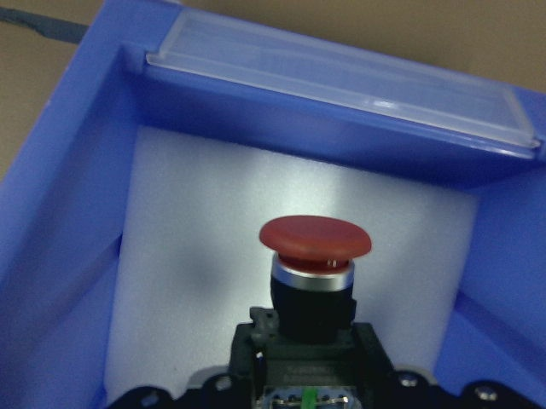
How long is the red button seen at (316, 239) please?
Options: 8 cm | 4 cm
4 cm
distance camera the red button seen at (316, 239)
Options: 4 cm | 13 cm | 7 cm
13 cm
